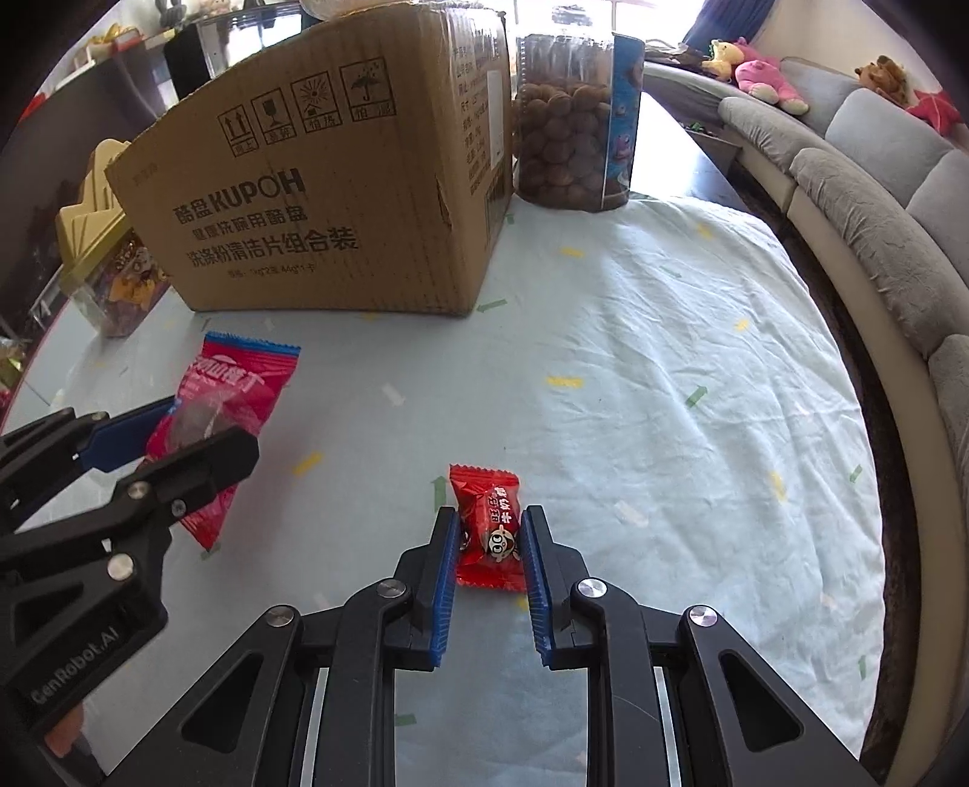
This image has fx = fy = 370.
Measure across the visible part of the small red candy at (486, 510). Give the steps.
Actual span ≈ 4.2 cm
Endpoints: (483, 467), (492, 589)
Apparent span = sqrt((492 - 483)^2 + (589 - 467)^2) = 122 px
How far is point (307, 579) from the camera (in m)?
0.122
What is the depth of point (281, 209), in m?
0.130
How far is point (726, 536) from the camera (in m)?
0.119
